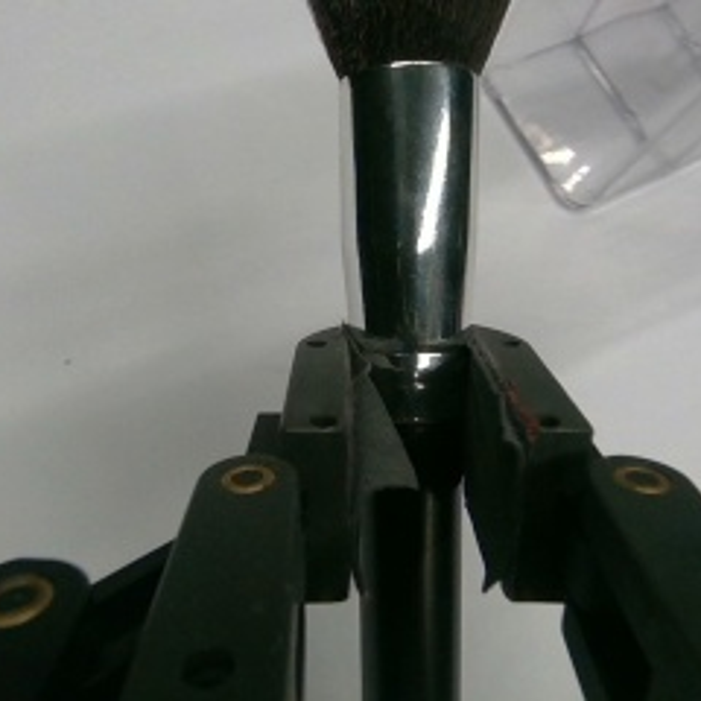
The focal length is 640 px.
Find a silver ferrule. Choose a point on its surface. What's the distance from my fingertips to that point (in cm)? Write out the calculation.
Where the fingertips would meet: pixel (399, 393), depth ≈ 11.4 cm
Silver ferrule: pixel (407, 100), depth ≈ 8.0 cm
Ahead = object depth − fingertip depth = 8.0 − 11.4 = -3.4 cm
Right of the fingertips ≈ -0.2 cm
Down from the fingertips ≈ -3.9 cm
Straight-line distance = √(ahead² + right² + down²) = √((-3.4)² + (-0.2)² + (-3.9)²) = 5.2 cm
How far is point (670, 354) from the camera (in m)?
0.19
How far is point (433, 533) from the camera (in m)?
0.09
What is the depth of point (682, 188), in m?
0.21
